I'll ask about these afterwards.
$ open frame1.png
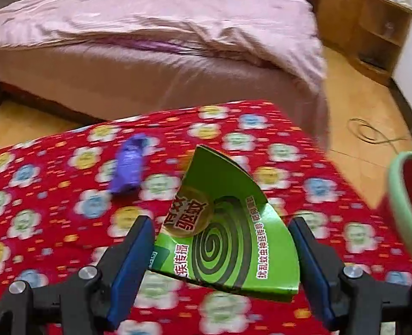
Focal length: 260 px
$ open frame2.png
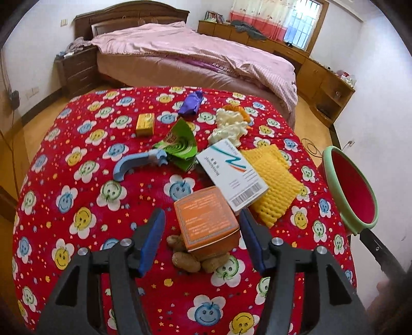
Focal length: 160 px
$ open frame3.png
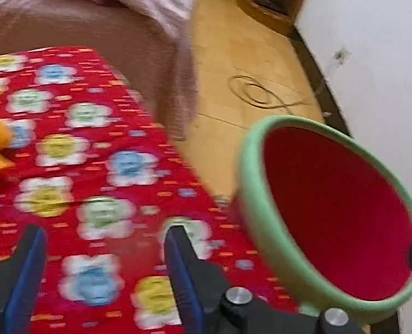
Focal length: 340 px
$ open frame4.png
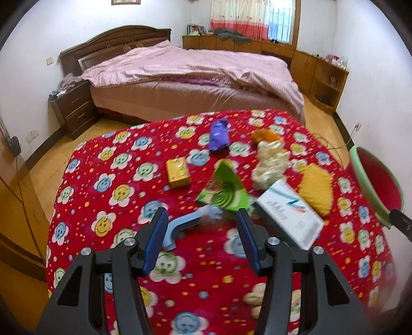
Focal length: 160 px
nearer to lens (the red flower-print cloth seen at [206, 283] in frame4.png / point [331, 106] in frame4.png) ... the red flower-print cloth seen at [206, 283] in frame4.png
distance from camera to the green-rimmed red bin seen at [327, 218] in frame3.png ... 45.4 cm
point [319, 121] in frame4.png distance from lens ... 156.4 cm
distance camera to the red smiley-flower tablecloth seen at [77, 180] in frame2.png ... 16.4 cm
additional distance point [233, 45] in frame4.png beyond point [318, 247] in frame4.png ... 224.0 cm
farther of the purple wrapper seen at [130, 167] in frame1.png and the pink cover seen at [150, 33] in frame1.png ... the pink cover
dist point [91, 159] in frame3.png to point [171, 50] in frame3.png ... 57.3 cm
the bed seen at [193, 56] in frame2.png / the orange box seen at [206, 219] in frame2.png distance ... 102.0 cm
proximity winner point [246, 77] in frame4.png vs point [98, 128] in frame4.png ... point [246, 77] in frame4.png
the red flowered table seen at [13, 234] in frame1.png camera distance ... 21.5 cm
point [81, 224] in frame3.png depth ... 22.0 cm
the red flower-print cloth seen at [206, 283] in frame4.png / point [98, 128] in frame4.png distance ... 172.4 cm
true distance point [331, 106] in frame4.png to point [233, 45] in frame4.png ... 208.5 cm
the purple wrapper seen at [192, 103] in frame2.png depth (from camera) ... 27.7 cm
